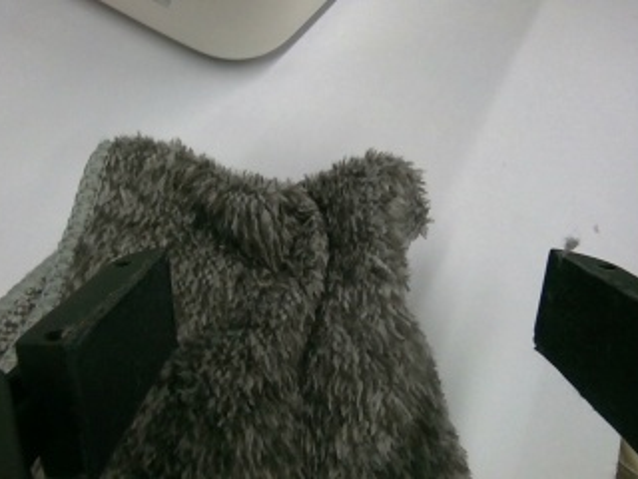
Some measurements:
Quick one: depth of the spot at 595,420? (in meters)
0.148
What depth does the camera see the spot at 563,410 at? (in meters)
0.148
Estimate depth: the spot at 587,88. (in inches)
8.7
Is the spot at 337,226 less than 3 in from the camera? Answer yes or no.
No
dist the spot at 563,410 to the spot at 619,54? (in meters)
0.198
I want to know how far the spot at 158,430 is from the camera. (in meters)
0.091
